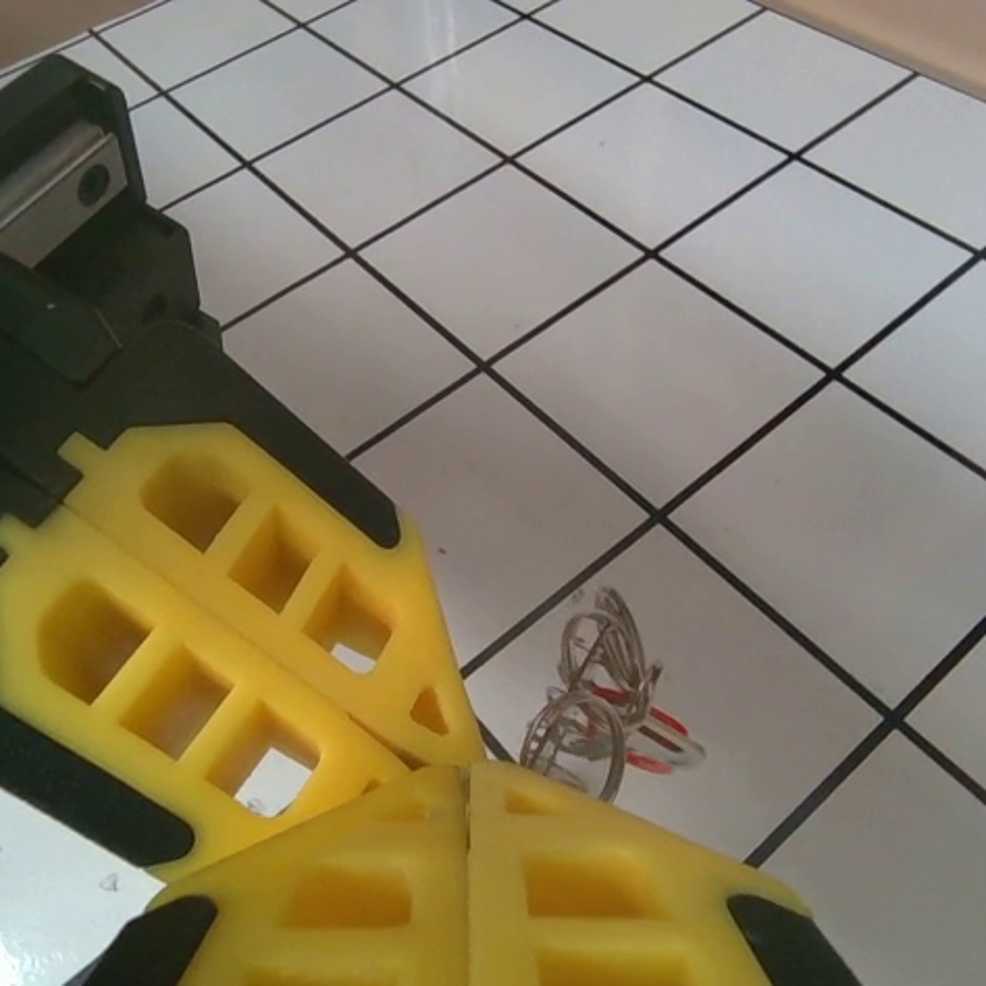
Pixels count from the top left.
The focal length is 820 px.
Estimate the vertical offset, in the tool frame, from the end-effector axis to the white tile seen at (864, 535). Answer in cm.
6.5cm down

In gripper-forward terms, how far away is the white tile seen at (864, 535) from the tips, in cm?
18.6cm

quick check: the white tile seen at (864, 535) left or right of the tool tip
right

